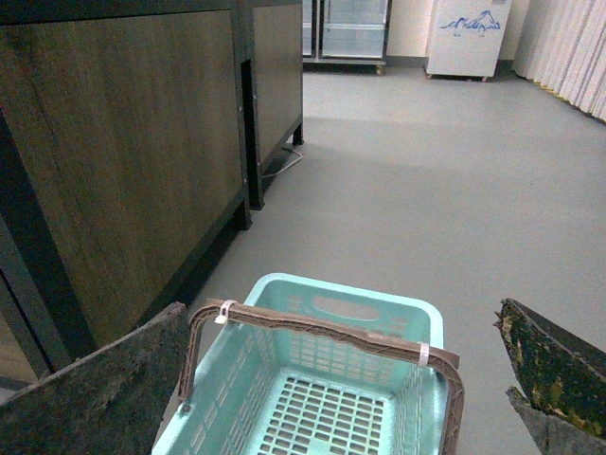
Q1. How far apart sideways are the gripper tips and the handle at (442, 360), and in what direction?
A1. right 0.121 m

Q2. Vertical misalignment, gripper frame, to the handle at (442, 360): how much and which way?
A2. down 0.206 m

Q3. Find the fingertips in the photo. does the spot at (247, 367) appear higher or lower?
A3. lower

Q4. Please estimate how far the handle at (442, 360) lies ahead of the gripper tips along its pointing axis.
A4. 0.163 m

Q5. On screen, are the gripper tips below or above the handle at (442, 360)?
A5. above

